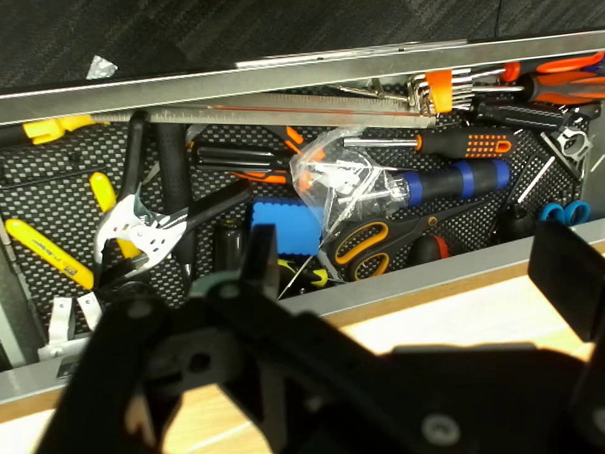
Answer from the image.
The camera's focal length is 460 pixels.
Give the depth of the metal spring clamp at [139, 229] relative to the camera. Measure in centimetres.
36.2 cm
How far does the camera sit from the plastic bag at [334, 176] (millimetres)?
419 mm
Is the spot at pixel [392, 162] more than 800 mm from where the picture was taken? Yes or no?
No
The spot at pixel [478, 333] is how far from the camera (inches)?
17.2 in
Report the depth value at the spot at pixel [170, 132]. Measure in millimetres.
361 mm
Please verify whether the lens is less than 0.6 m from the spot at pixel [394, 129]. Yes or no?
Yes
